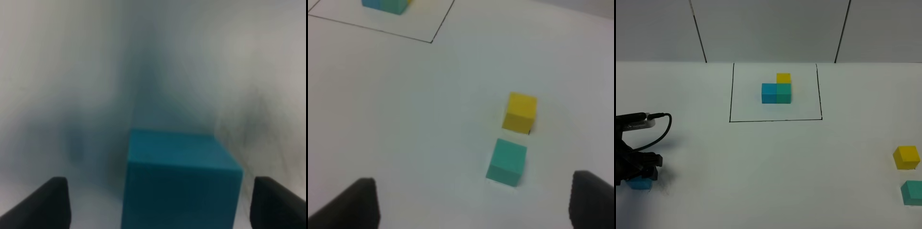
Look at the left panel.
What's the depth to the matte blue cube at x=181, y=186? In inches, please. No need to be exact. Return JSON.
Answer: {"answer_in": 4}
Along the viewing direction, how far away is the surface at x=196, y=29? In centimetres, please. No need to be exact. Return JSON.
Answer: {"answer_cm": 12}
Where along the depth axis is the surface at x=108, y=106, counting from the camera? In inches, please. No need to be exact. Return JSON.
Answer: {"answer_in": 5}
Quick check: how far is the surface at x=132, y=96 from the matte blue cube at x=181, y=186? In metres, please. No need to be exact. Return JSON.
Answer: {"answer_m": 0.04}
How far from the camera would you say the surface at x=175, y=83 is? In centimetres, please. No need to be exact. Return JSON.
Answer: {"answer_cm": 12}
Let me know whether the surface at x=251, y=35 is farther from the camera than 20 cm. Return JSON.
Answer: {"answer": false}
